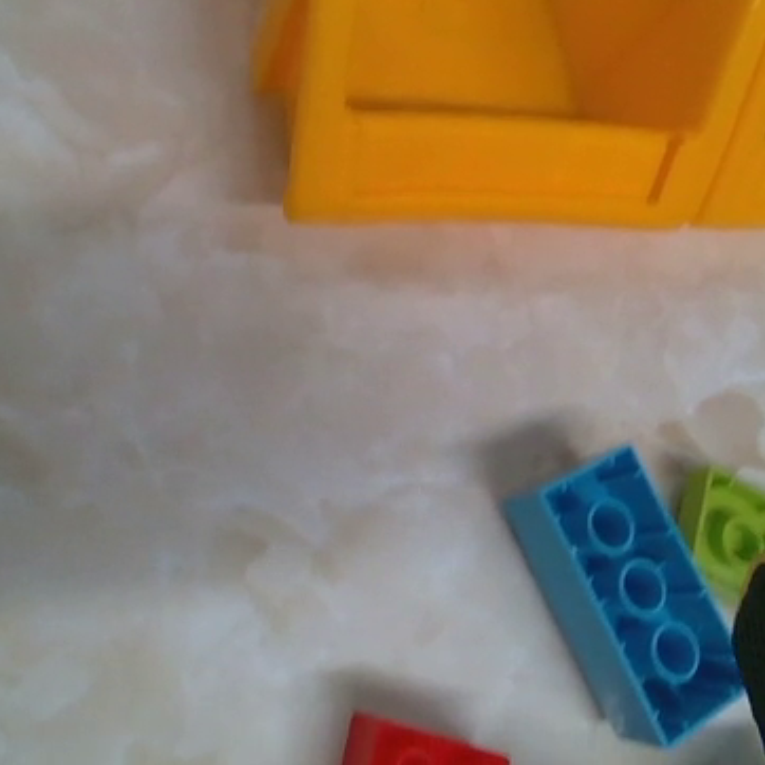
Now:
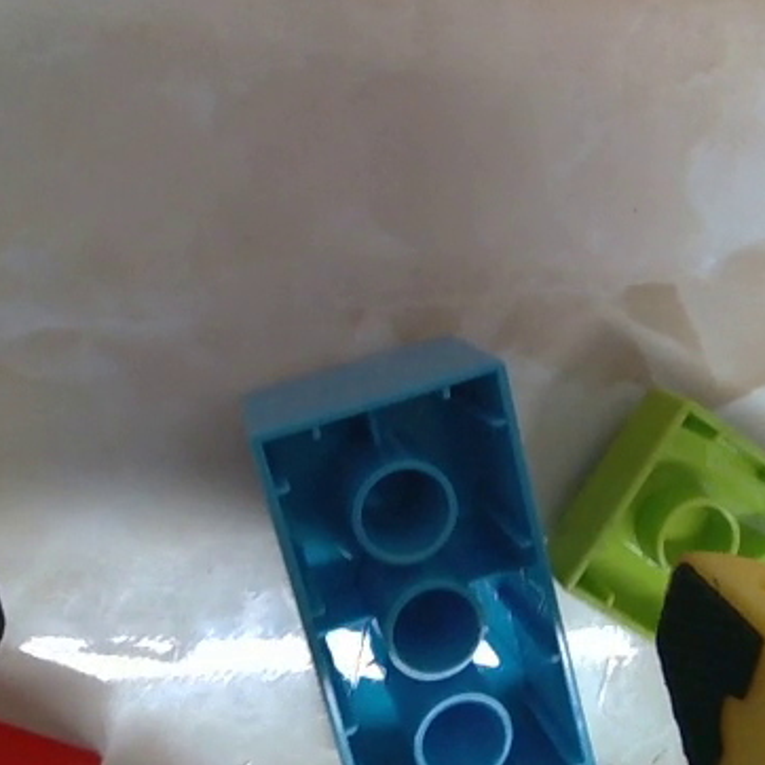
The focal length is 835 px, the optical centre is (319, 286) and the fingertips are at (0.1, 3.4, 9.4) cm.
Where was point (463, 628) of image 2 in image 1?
[655, 586]
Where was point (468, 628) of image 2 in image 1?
[657, 586]
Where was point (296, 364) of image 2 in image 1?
[518, 486]
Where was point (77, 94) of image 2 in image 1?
[391, 366]
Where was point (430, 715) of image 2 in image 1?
[656, 634]
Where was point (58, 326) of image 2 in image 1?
[403, 481]
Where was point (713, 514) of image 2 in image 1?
[746, 531]
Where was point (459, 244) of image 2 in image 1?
[575, 414]
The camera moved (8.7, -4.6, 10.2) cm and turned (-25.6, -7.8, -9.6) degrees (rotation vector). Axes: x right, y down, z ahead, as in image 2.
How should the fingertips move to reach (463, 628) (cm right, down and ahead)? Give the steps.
Match in image 1: (655, 586)
Lens distortion: small
With the camera's turn undone = (655, 586) rotated by (25.6, 7.8, 9.6) degrees = (742, 268)
Disparity in y = 268 - 628 = -360 px
Pixels from centre = 268 - 286 = -18 px
Depth = (focal length * move down - pixels from centre * move ahead) / disparity = (835 * (-4.6) - (-18) * 10.2) / (-360) = (-3841 - (-183.6)) / (-360) = -3657.4 / (-360) = 10.2 cm
Right of the camera = (x - centre x) * depth / focal length = (463 - 319) * 10.2 / 835 = 1.8 cm
Down from the camera = (y - centre y) * depth / focal length = (628 - 286) * 10.2 / 835 = 4.2 cm
From the fingertips = (right, down, depth) - fingertips = (1.8, 4.2, 10.2) - (0.1, 3.4, 9.4) = (1.7, 0.8, 0.8) cm
Would closing now pinch that exact spot? maybe
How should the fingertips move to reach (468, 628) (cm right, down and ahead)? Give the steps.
Match in image 1: (657, 586)
Lens distortion: small
With the camera's turn undone = (657, 586) rotated by (25.6, 7.8, 9.6) degrees = (744, 269)
Disparity in y = 269 - 628 = -359 px
Pixels from centre = 269 - 286 = -17 px
Depth = (focal length * move down - pixels from centre * move ahead) / disparity = (835 * (-4.6) - (-17) * 10.2) / (-359) = (-3841 - (-173.4)) / (-359) = -3667.6 / (-359) = 10.2 cm
Right of the camera = (x - centre x) * depth / focal length = (468 - 319) * 10.2 / 835 = 1.8 cm
Down from the camera = (y - centre y) * depth / focal length = (628 - 286) * 10.2 / 835 = 4.2 cm
From the fingertips = (right, down, depth) - fingertips = (1.8, 4.2, 10.2) - (0.1, 3.4, 9.4) = (1.7, 0.8, 0.8) cm
Would closing now pinch that exact spot? maybe
